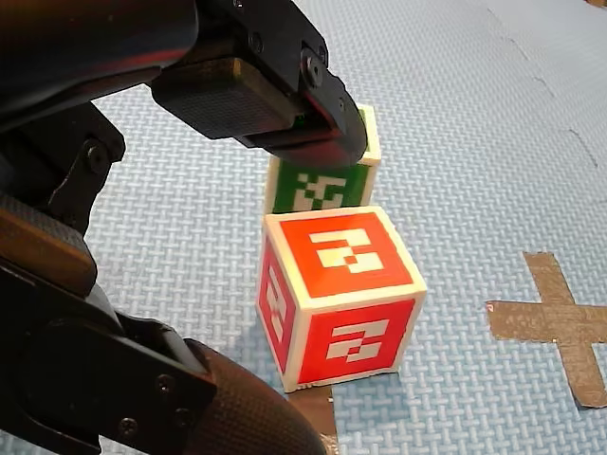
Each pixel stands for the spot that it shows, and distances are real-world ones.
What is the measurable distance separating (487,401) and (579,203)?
0.122 metres

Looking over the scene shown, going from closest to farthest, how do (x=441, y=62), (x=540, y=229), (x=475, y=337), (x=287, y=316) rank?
(x=287, y=316) → (x=475, y=337) → (x=540, y=229) → (x=441, y=62)

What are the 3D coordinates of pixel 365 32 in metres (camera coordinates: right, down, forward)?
(0.062, -0.130, 0.348)

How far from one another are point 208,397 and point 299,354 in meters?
0.068

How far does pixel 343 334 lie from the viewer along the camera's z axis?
0.152 meters

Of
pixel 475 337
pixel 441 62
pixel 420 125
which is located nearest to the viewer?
pixel 475 337

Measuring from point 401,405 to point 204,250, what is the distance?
0.077 meters

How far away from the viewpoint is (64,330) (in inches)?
3.16

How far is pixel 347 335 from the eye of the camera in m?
0.153

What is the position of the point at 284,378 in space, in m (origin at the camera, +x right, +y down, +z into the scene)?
(0.006, 0.031, 0.164)

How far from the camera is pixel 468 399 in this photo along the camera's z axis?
0.167 meters

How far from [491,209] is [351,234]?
98 mm

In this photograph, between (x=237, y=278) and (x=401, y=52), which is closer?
(x=237, y=278)

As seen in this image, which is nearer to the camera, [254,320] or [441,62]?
[254,320]

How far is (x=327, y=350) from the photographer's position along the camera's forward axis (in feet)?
0.510

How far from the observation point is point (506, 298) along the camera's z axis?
0.198 metres

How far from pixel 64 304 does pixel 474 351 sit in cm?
13.5

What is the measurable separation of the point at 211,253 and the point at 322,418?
2.56 inches

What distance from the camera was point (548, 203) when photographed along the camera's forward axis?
0.240 m

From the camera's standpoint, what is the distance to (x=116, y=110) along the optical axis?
256mm

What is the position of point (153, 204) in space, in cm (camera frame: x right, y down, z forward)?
(-3.6, -1.8, 21.7)

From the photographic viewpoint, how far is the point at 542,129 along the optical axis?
0.284 metres

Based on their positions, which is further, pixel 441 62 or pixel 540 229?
pixel 441 62
